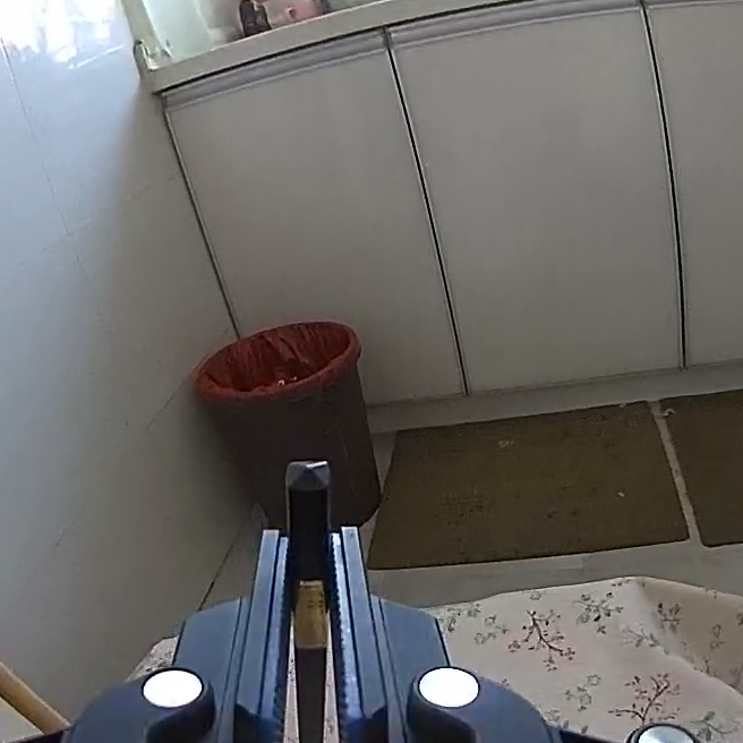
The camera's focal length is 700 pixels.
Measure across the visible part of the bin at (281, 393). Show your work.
Physical size ≈ 22.4 cm
Edge pixels: (222, 438), (366, 419)
Size in the image = √((366 - 222)² + (438 - 419)²) = 145 px
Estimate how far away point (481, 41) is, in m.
0.928
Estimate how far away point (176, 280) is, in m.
1.104
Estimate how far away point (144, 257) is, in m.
1.026
